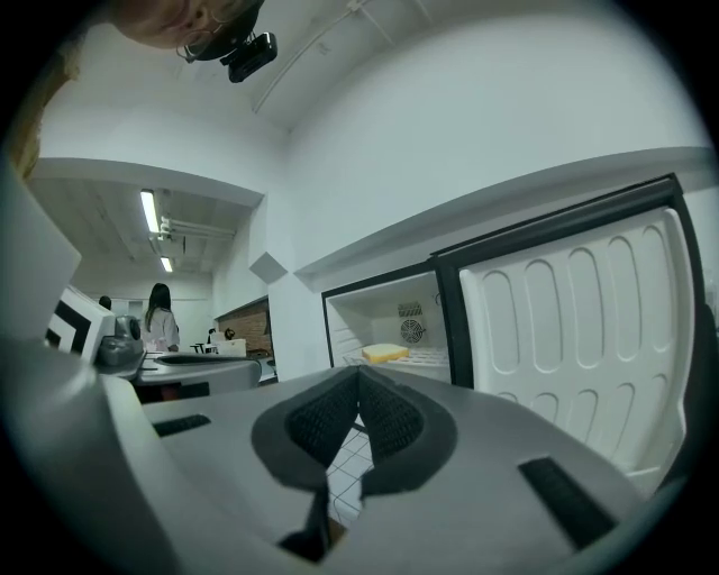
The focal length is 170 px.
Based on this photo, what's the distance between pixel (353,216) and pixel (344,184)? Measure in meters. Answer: about 0.207 m
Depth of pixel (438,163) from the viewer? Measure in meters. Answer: about 0.507 m
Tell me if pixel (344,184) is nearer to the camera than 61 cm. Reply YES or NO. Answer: NO
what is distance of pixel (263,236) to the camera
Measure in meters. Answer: about 1.024 m
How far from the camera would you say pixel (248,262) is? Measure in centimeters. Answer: about 120.0 cm
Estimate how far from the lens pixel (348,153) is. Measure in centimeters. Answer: about 78.5 cm
